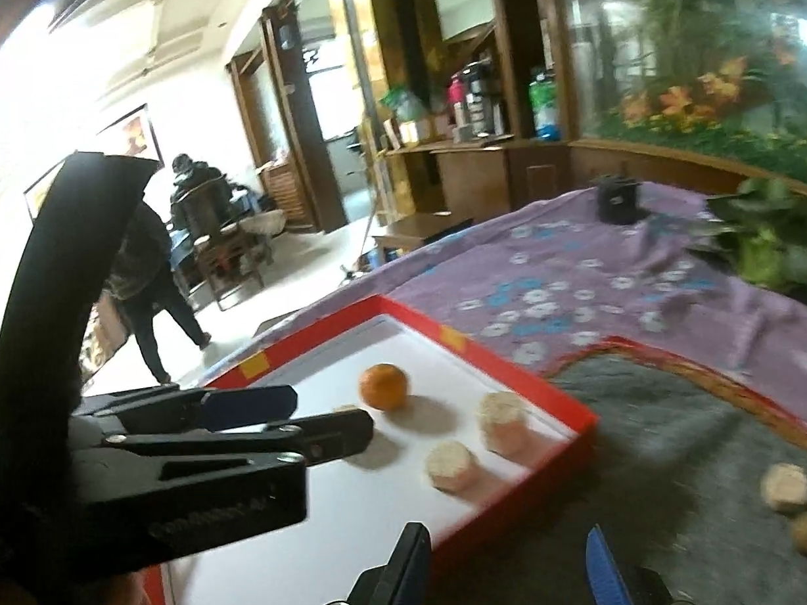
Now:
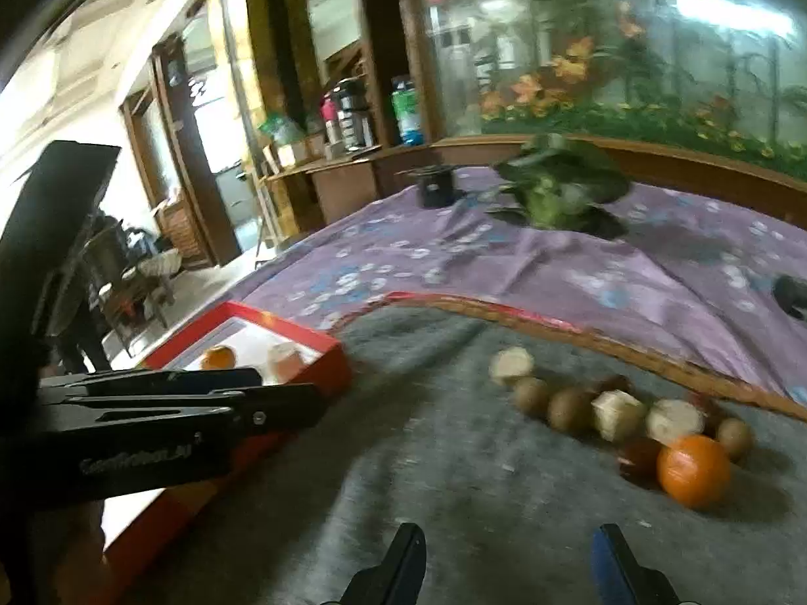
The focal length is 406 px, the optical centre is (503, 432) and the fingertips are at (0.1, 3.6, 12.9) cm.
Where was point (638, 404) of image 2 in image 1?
out of view
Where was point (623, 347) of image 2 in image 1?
out of view
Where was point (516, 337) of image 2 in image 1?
[775, 440]
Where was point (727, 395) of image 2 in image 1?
out of view
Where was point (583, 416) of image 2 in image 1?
out of view
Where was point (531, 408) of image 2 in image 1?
out of view
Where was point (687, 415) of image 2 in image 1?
out of view
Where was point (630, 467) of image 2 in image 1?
out of view
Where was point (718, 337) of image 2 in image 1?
out of view
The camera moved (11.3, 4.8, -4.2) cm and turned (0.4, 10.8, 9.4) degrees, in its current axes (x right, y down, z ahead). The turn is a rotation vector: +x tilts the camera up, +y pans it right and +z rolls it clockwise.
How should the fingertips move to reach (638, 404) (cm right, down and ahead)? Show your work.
Same point in image 1: out of view, so can't triangulate
Estimated depth: about 20.8 cm
Right of the camera: about 7.2 cm
Down from the camera: about -1.5 cm
From the fingertips = (right, down, depth) - fingertips = (7.2, -1.5, 20.8) - (0.1, 3.6, 12.9) = (7.1, -5.1, 7.9) cm
Between the fingers? no
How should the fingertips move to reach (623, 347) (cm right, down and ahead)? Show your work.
Same point in image 1: out of view, so can't triangulate
Estimated depth: about 25.8 cm
Right of the camera: about 8.0 cm
Down from the camera: about -5.7 cm
From the fingertips = (right, down, depth) - fingertips = (8.0, -5.7, 25.8) - (0.1, 3.6, 12.9) = (7.9, -9.3, 12.9) cm
Between the fingers? no
